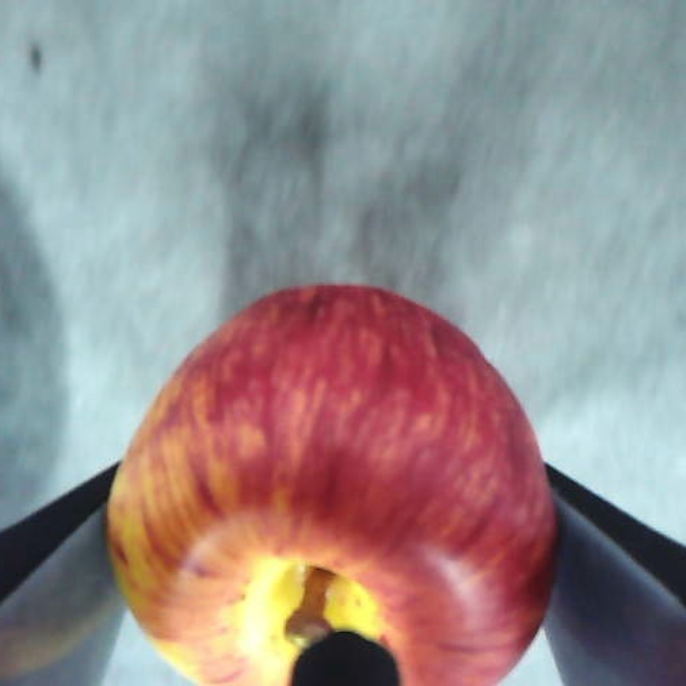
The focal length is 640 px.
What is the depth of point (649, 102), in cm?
12.2
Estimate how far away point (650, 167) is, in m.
0.127
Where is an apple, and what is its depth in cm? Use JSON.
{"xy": [333, 458], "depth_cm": 7.9}
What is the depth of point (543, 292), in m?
0.139
